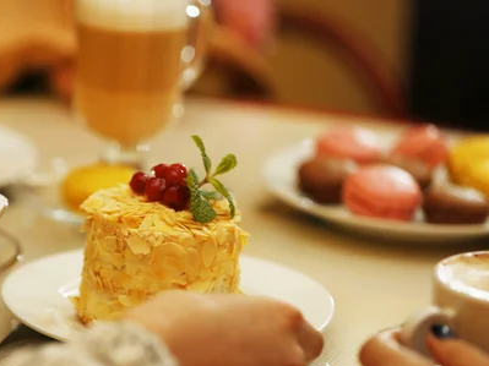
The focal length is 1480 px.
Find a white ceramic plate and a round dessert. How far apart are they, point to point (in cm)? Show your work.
White ceramic plate: pixel (63, 282), depth: about 81.8 cm
Round dessert: pixel (159, 239), depth: about 74.6 cm
Difference across the image: about 5.7 cm
Depth difference = 81.8 - 74.6 = 7.2 cm
Straight-line distance = sqrt(difference across the image^2 + depth difference^2) = sqrt(5.7^2 + 7.2^2) = 9.2 cm
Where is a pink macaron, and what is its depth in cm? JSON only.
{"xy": [382, 192], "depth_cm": 93.4}
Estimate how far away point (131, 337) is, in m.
0.621
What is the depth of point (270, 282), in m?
0.828
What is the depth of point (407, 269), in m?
0.907
